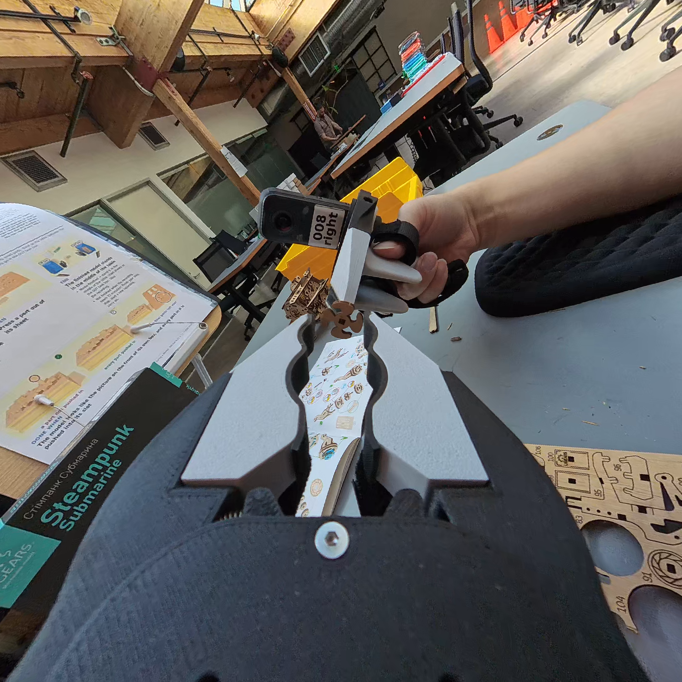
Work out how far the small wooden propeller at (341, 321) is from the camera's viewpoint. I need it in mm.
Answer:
154 millimeters
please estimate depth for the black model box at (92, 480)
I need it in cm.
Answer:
24.8 centimeters
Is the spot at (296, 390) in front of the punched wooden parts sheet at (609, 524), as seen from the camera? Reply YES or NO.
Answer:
YES
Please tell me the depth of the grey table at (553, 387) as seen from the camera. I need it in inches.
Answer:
8.0 inches
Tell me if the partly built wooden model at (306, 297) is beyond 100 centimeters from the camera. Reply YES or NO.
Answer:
NO
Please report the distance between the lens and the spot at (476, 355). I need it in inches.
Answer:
10.4 inches
